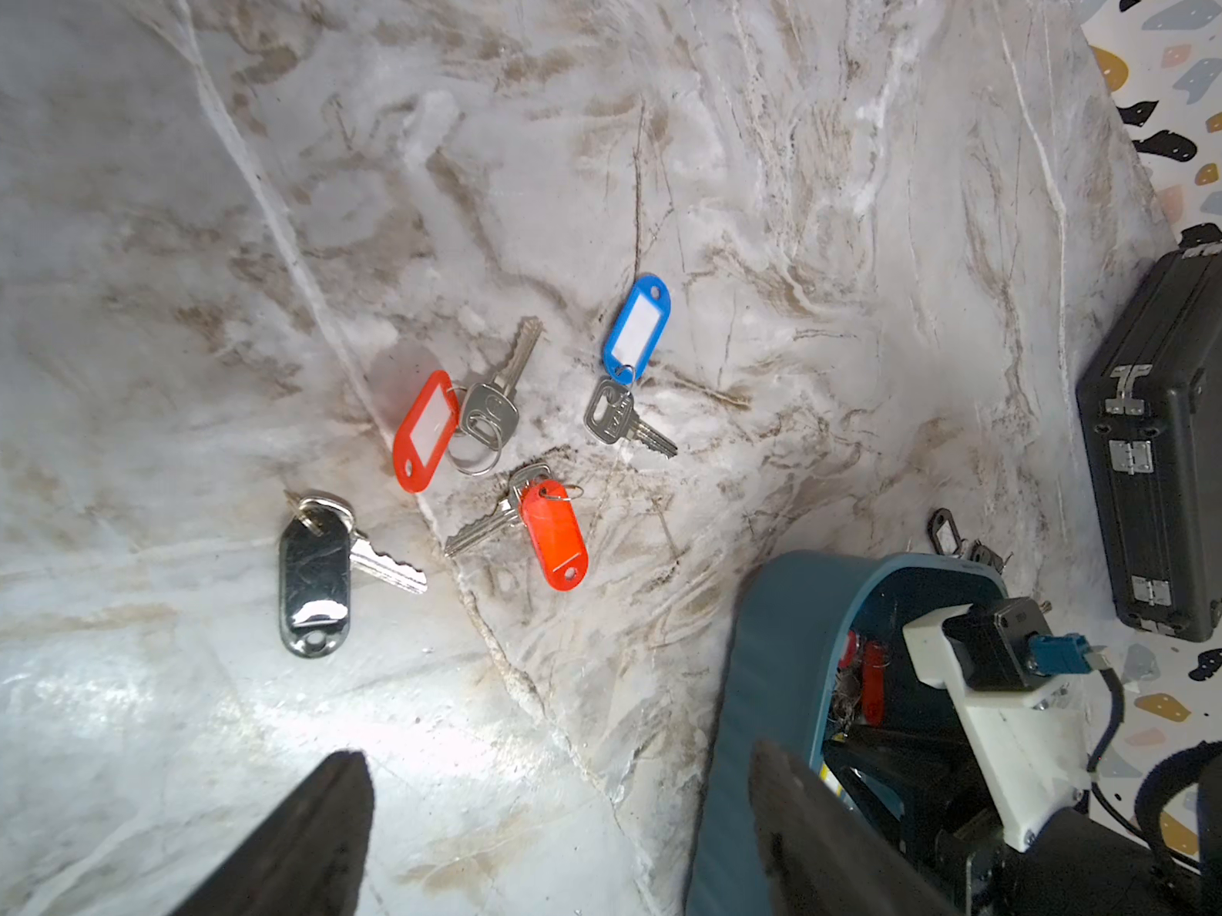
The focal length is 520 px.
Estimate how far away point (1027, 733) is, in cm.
22.8
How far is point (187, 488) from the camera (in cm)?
16.0
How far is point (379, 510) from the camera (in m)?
0.187
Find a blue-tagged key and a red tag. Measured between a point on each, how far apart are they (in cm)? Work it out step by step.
Blue-tagged key: pixel (649, 306), depth ≈ 22.7 cm
Red tag: pixel (424, 434), depth ≈ 17.0 cm
Gap in the image plane ≈ 10.1 cm
Depth gap = 22.7 − 17.0 = 5.7 cm
Total distance = √(gap in the image plane² + depth gap²) = √(10.1² + 5.7²) = 11.6 cm
